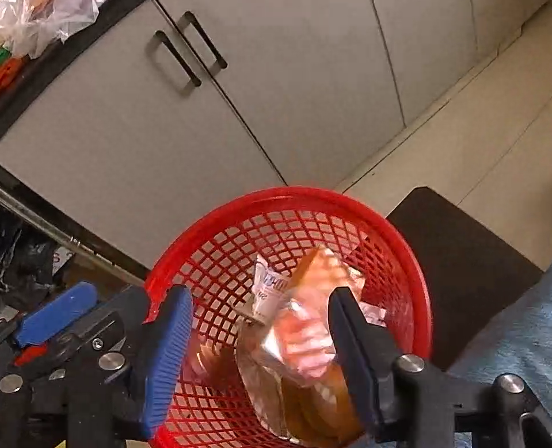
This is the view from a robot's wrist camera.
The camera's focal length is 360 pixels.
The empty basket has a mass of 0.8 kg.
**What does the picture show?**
A black gripper is held over a red plastic basket containing several packages.

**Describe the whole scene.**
A red basket with packages inside sits on the floor in front of pale grey cabinets with dark handles. Black gripper fingers reach over it from the bottom of the view. There is a dark mat behind the basket and blue fabric at the right.

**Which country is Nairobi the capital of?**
Kenya

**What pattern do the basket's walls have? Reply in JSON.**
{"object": "basket", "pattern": "grid of small holes"}

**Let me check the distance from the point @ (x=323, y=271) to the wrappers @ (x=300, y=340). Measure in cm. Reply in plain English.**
That's roughly 5.8 centimetres.

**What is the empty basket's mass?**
0.8 kg

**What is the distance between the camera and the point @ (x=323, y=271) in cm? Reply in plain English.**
Close to 26.9 centimetres.

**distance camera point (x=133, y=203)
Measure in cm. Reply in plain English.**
Approximately 67.1 centimetres.

